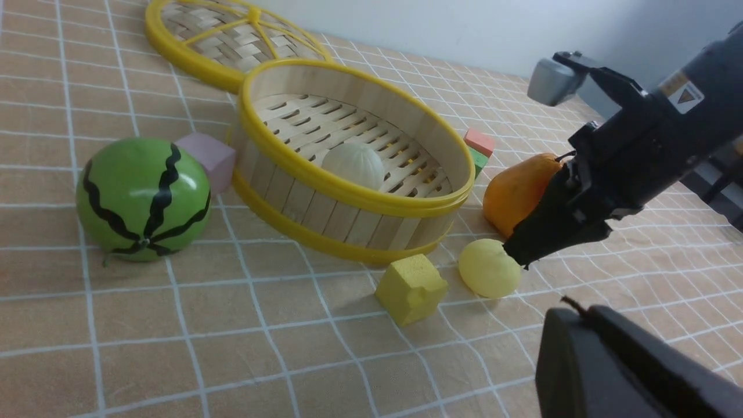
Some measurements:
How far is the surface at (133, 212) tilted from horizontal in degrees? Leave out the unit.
60
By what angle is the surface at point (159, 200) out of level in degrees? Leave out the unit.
48
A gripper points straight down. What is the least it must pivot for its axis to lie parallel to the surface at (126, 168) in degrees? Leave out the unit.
58
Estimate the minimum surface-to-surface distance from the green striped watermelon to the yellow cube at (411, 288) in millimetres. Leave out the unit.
128
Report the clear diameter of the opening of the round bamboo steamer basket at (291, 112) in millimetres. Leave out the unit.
215
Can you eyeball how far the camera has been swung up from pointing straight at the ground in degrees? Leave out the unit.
57
